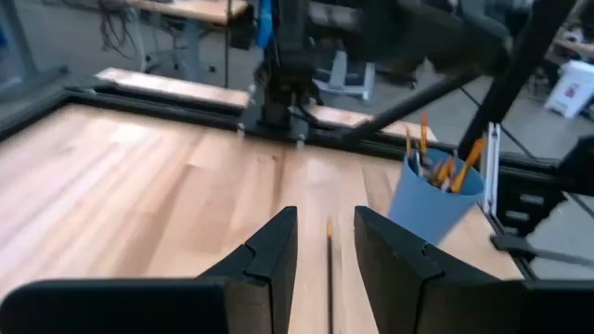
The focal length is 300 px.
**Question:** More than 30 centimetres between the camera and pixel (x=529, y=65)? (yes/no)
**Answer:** yes

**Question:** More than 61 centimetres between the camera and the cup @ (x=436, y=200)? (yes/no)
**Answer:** no

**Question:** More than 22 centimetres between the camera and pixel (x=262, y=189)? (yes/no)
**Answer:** yes

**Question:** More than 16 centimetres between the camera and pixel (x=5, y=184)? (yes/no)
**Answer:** yes

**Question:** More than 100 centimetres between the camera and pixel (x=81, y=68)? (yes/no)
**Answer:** yes

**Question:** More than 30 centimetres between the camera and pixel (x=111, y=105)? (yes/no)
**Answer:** yes

